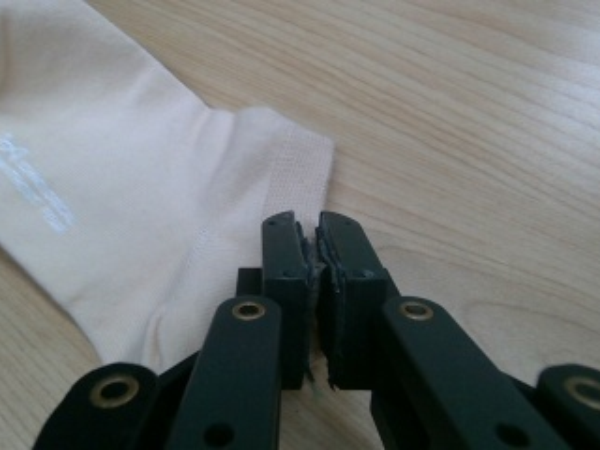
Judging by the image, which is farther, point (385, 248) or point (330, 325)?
point (385, 248)

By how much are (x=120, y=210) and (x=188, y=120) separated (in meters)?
0.041

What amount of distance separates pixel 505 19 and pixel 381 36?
5.0cm

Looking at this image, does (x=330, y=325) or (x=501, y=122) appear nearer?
(x=330, y=325)

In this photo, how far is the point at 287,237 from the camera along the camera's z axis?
3.44 inches

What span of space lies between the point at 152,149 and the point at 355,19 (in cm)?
10.6

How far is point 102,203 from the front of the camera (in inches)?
4.39

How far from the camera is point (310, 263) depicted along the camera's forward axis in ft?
0.280

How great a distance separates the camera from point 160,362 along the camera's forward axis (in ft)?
0.286

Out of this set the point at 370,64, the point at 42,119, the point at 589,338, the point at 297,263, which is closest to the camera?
the point at 297,263

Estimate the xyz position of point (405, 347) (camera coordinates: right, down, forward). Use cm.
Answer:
(1.6, 1.9, 6.2)

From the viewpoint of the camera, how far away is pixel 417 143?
0.461ft

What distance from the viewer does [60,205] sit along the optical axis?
4.39 inches

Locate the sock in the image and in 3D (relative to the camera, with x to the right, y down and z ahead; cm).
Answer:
(66,188), at (-6.9, -1.1, 11.5)

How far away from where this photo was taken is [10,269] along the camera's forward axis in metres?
0.111

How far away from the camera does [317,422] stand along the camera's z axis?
0.328ft

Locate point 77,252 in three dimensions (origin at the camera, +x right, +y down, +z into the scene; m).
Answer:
(-0.058, 0.007, 0.102)

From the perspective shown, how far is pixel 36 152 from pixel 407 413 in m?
0.129
